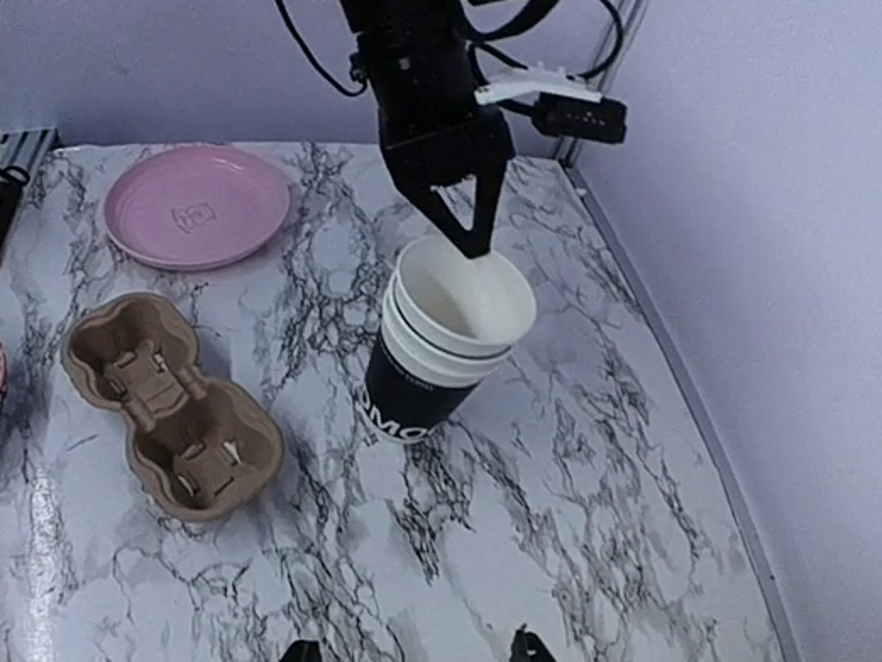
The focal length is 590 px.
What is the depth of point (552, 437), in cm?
51.5
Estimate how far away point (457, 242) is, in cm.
36.1
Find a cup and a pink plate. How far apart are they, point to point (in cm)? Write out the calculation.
Cup: at (466, 341), depth ≈ 33.3 cm
Pink plate: at (195, 205), depth ≈ 58.7 cm
Offset across the image ≈ 30.9 cm
Depth offset = 58.7 − 33.3 = 25.4 cm
Distance = √(offset across the image² + depth offset²) = √(30.9² + 25.4²) = 40.0 cm
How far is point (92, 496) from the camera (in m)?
0.392
